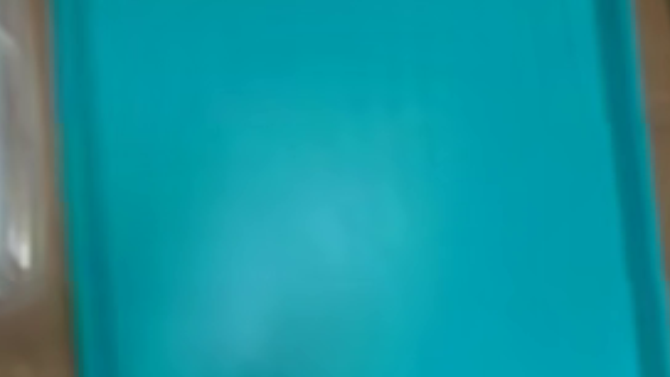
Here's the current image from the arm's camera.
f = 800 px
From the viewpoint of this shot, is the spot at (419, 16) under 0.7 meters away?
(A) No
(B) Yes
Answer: (B) Yes
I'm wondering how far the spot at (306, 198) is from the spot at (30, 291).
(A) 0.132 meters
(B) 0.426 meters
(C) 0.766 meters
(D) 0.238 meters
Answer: (A) 0.132 meters
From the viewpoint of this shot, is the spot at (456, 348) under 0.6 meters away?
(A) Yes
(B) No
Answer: (A) Yes
